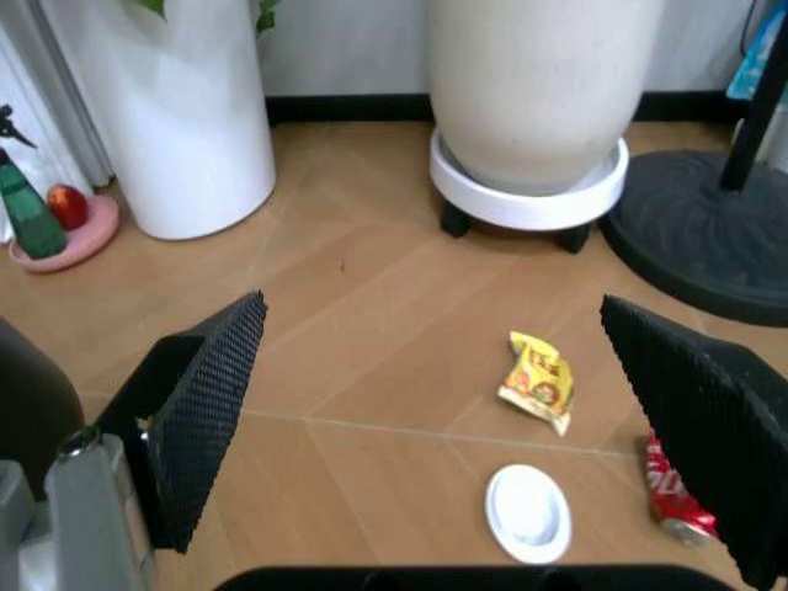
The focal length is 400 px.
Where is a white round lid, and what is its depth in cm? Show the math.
Pixel: (530, 520)
Opposite edges: (486, 514), (569, 514)
Size in pixels = 569 - 486 = 83 px
True size ≈ 9.4 cm
Distance from the camera = focal length · true size / size in pixels = 400 · 9.4 / 83 = 45.3 cm
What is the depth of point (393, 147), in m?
1.10
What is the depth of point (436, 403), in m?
0.58
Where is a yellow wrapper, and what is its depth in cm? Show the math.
Pixel: (537, 387)
Opposite edges: (507, 377), (572, 390)
Size in pixels = √((572 - 507)² + (390 - 377)²) = 66 px
True size ≈ 9.4 cm
Distance from the camera = focal length · true size / size in pixels = 400 · 9.4 / 66 = 57.0 cm
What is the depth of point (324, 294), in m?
0.74
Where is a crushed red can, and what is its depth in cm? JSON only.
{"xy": [680, 514], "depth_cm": 42.4}
